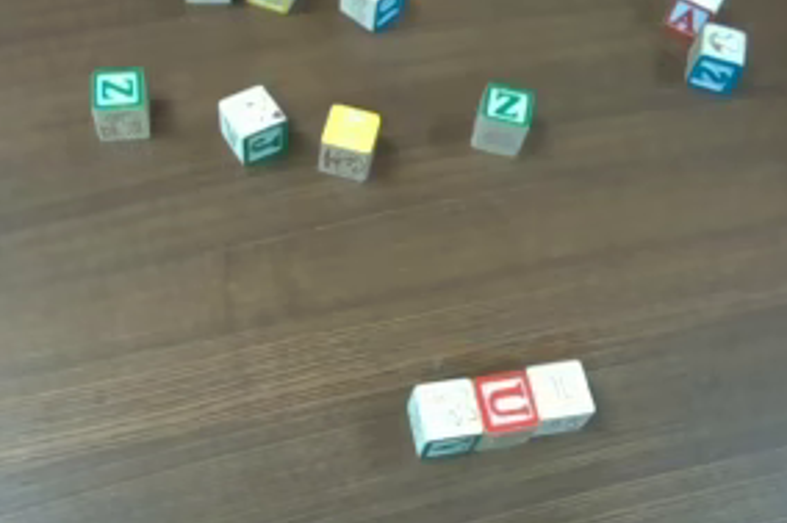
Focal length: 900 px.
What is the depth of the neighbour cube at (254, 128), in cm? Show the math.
True size ≈ 4.2 cm
Edge pixels: (240, 92), (267, 159)
Size in pixels = √((267 - 240)² + (159 - 92)²) = 72 px
Depth = focal length × true size / size in pixels = 900 × 4.2 / 72 = 52.5 cm
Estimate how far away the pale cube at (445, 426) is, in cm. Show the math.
True size ≈ 3.7 cm
Edge pixels: (439, 384), (450, 455)
Size in pixels = √((450 - 439)² + (455 - 384)²) = 72 px
Depth = focal length × true size / size in pixels = 900 × 3.7 / 72 = 46.2 cm
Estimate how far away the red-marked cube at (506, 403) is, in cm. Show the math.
True size ≈ 3.7 cm
Edge pixels: (505, 375), (509, 447)
Size in pixels = √((509 - 505)² + (447 - 375)²) = 72 px
Depth = focal length × true size / size in pixels = 900 × 3.7 / 72 = 46.2 cm
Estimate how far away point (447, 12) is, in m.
0.621
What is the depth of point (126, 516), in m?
0.440
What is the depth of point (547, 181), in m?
0.560
